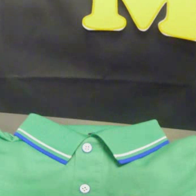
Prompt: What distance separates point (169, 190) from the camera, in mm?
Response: 140 mm

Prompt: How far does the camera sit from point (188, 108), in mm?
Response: 651 mm

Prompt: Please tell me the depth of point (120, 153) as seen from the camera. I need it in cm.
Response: 16.5 cm

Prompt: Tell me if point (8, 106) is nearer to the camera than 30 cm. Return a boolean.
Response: False

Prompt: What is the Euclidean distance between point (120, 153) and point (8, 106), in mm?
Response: 550 mm

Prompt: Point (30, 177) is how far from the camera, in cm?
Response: 14.6 cm

